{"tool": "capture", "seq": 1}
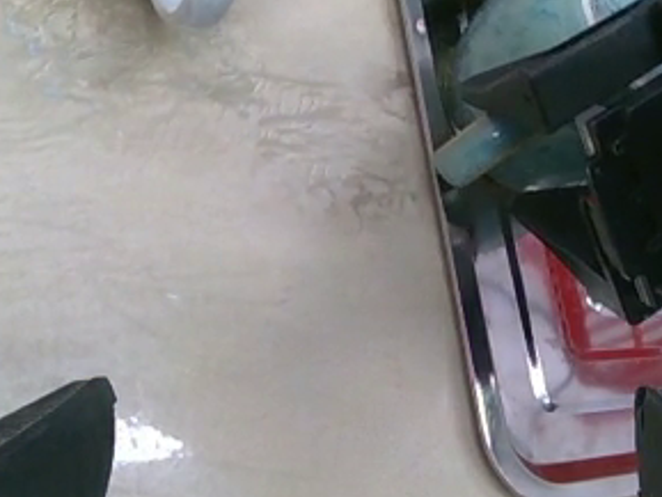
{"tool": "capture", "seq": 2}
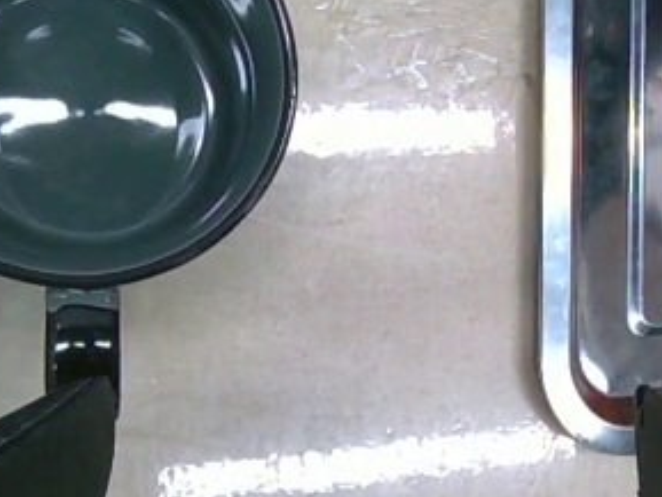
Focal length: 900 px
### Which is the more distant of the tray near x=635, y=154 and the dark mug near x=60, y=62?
the tray

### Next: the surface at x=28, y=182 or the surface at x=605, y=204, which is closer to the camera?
the surface at x=28, y=182

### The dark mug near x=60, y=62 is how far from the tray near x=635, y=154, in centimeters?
19.4 cm

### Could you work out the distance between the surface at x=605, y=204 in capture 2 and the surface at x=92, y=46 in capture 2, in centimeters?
17.8 cm

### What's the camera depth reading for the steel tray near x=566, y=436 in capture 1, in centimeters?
38.2 cm

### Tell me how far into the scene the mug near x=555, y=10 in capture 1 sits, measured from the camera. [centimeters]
35.2 cm

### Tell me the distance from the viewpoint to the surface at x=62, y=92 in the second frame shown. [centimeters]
26.1 cm

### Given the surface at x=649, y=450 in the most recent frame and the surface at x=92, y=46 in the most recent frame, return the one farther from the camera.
the surface at x=92, y=46 in the most recent frame

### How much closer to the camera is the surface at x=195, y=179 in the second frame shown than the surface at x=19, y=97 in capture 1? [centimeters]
5.3 cm

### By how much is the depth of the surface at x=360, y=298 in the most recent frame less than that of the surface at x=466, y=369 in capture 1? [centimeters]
7.6 cm

